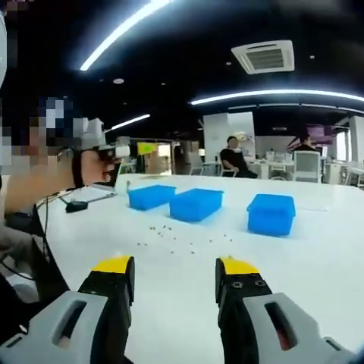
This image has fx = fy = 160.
Which is the more distant of pixel [261, 156] and pixel [84, 85]?

pixel [261, 156]

Where along the depth axis is pixel [231, 233], counting from the camera in feet? Just the number.

1.1

Pixel [238, 290] and pixel [123, 177]: which one is nearer to the camera?

pixel [238, 290]

What depth would a depth sensor at the camera report for pixel [125, 69] in feet? Just the number.

7.2

